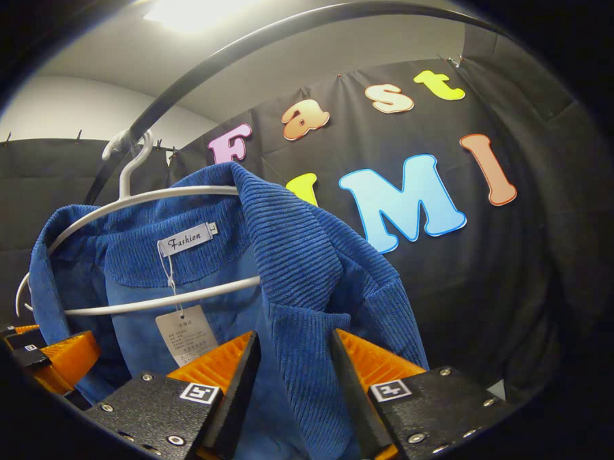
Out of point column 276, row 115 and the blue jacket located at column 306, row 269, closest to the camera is the blue jacket located at column 306, row 269.
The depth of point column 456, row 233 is 54.9 cm.
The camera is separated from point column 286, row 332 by 12.1 cm.
